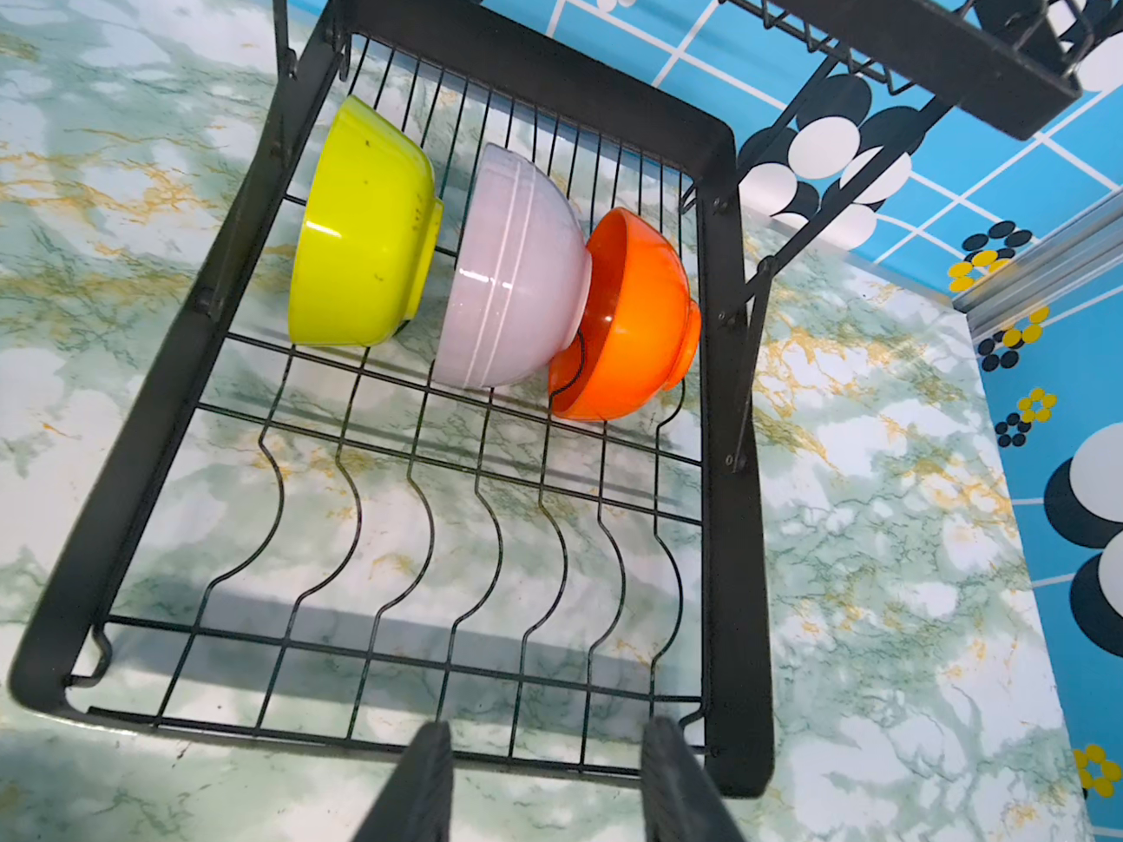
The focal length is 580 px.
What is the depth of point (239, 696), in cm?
25.8
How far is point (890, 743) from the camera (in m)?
0.36
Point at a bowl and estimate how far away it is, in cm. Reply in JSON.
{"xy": [373, 208], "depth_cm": 24.9}
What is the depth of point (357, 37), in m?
0.42
